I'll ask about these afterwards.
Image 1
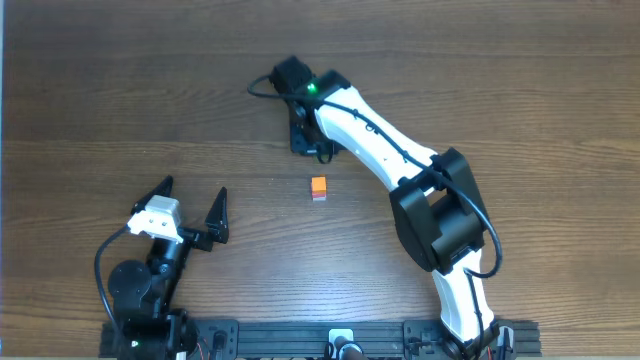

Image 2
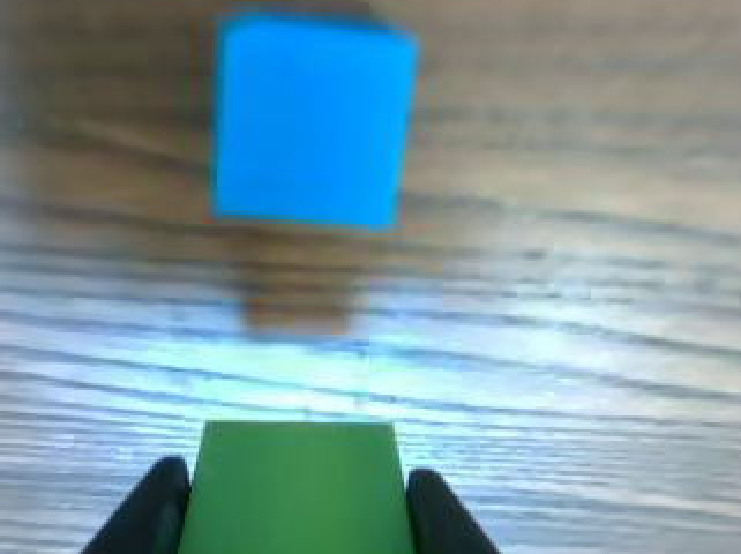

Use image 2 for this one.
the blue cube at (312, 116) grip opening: 2.8 cm
